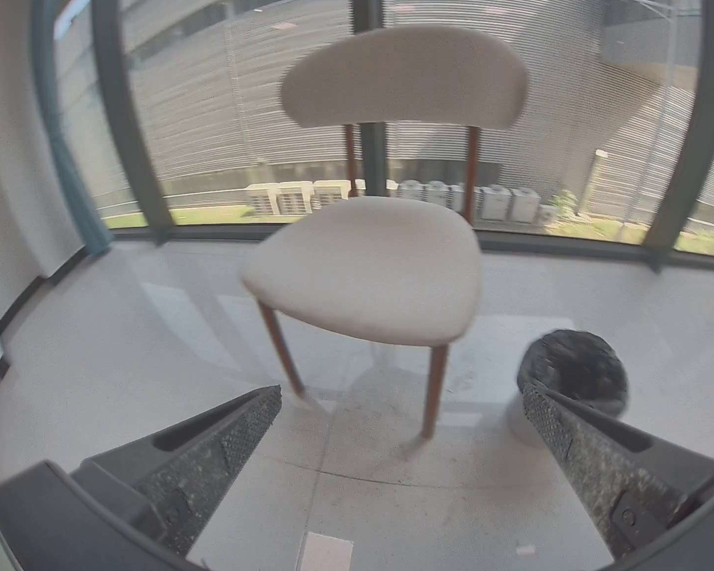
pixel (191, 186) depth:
129.8 centimetres.
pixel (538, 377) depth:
39.3 centimetres.
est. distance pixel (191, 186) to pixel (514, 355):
174.6 centimetres.
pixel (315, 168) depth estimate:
106.3 centimetres.
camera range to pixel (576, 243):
93.8 centimetres.
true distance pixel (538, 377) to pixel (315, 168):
108.7 centimetres.
